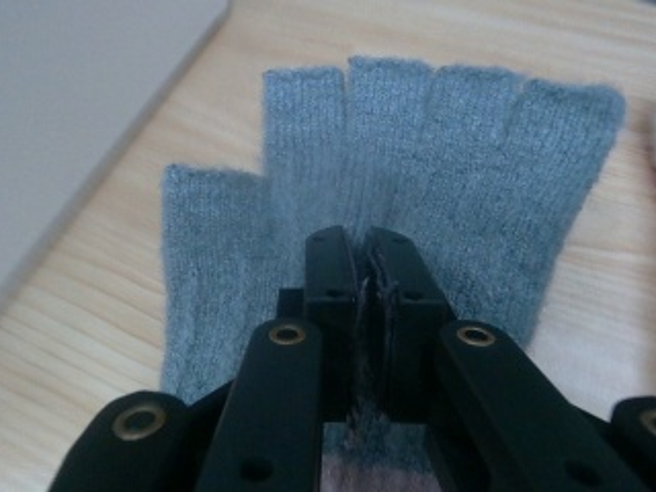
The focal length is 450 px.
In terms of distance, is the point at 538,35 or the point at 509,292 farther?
the point at 538,35

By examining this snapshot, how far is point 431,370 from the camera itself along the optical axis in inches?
3.14

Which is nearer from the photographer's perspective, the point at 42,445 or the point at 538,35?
the point at 42,445

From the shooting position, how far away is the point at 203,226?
14.7cm

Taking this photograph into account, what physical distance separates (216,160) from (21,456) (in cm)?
13.7

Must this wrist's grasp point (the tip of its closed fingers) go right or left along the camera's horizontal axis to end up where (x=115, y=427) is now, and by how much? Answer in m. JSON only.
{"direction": "left", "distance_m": 0.032}

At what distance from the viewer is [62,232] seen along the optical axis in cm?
18.9

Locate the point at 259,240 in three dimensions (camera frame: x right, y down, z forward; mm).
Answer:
(-22, -2, 144)

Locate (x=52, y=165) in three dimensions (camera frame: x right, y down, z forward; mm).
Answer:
(-112, -33, 175)

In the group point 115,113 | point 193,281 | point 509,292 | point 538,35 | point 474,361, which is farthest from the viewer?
point 538,35

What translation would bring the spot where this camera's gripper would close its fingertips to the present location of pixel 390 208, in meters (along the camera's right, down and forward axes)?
(0.014, -0.020, 0.022)

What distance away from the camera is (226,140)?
0.688 ft

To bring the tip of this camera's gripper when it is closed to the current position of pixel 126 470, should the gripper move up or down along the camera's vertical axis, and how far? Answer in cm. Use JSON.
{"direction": "down", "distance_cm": 1.7}

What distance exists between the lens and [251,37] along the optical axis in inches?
9.56

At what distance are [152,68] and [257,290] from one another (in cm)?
13.2

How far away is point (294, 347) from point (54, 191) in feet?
0.522

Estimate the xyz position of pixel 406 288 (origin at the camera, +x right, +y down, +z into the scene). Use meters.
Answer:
(0.015, 0.008, 0.084)

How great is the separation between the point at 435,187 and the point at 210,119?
0.420 feet

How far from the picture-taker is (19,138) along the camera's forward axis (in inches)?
6.20

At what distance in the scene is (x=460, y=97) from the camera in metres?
0.153

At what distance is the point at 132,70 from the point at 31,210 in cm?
7.6

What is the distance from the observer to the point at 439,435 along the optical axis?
75 millimetres

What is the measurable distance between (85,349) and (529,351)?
0.163m

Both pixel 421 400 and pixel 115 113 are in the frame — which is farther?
pixel 115 113

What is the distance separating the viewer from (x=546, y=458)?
4.9 centimetres

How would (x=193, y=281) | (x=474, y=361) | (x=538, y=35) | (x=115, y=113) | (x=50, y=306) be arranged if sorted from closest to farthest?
(x=474, y=361), (x=193, y=281), (x=50, y=306), (x=115, y=113), (x=538, y=35)

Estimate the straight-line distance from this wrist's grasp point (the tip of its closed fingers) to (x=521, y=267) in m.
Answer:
0.053
